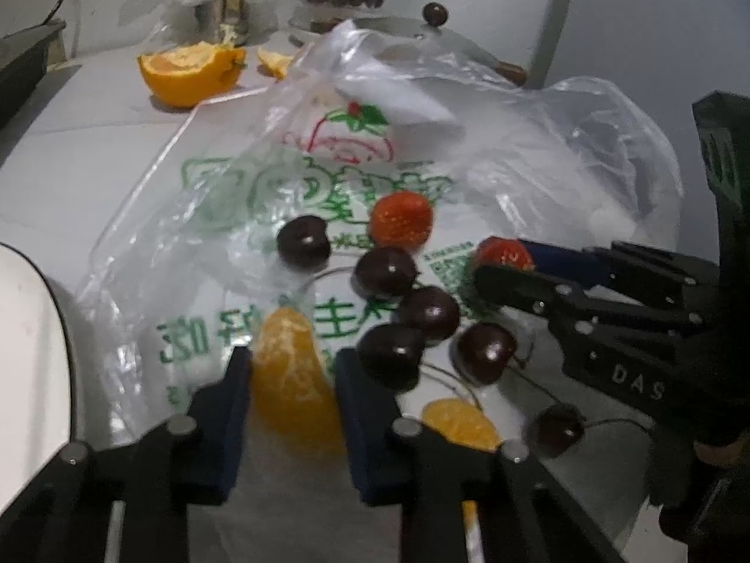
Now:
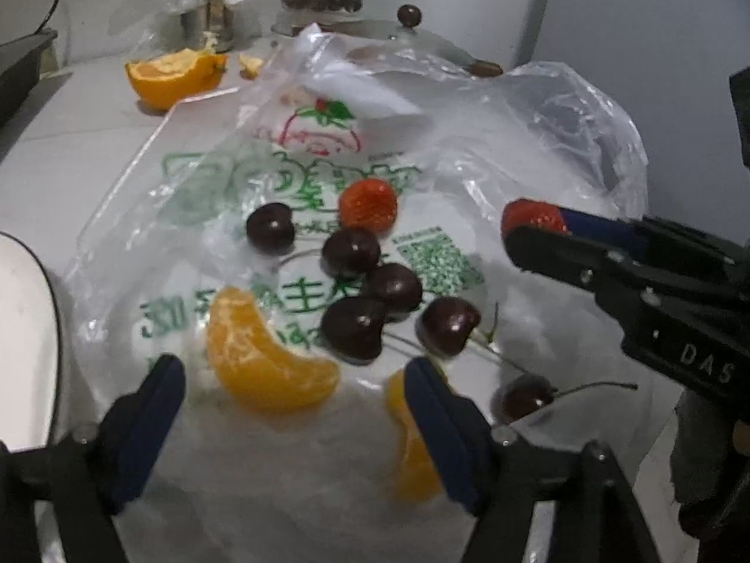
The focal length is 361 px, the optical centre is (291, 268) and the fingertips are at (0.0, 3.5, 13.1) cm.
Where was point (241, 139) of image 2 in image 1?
[270, 144]
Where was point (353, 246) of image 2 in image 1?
[390, 267]
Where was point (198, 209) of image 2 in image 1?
[220, 219]
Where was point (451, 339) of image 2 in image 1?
[487, 368]
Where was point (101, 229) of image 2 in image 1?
[119, 243]
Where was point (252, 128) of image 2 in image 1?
[281, 132]
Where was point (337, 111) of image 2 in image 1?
[370, 116]
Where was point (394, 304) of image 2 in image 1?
[432, 331]
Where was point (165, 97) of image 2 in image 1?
[180, 93]
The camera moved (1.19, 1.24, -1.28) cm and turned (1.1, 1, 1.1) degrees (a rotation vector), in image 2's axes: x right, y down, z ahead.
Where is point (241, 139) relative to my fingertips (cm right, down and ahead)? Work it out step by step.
Same point in image 1: (270, 144)
Lens distortion: small
With the camera's turn undone = (270, 144) rotated by (-1.1, -1, -1.1) degrees = (262, 152)
Disparity in x = 262 − 241 = 21 px
Pixels from centre = 262 − 291 = -29 px
Depth = (focal length × move right − pixels from centre × move ahead) / disparity = (361 × 1.19 − (-29) × (-1.28)) / 21 = (429.59 − 37.12) / 21 = 392.47 / 21 = 18.7 cm
Right of the camera ≈ -2.7 cm
Down from the camera ≈ -7.1 cm
From the fingertips = (right, down, depth) − fingertips = (-2.7, -7.1, 18.7) − (0.0, 3.5, 13.1) = (-2.7, -10.6, 5.6) cm
Between the fingers? no
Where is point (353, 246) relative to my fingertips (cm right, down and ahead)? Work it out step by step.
Same point in image 1: (390, 267)
Lens distortion: too large to triangulate
Depth by eye ≈ 16.9 cm
Right of the camera = (x − centre x) × depth / focal length = (353 − 291) × 16.9 / 361 = 2.9 cm
Down from the camera = (y − centre y) × depth / focal length = (246 − 268) × 16.9 / 361 = -1.0 cm
From the fingertips = (right, down, depth) − fingertips = (2.9, -1.0, 16.9) − (0.0, 3.5, 13.1) = (2.9, -4.5, 3.8) cm
Between the fingers? no
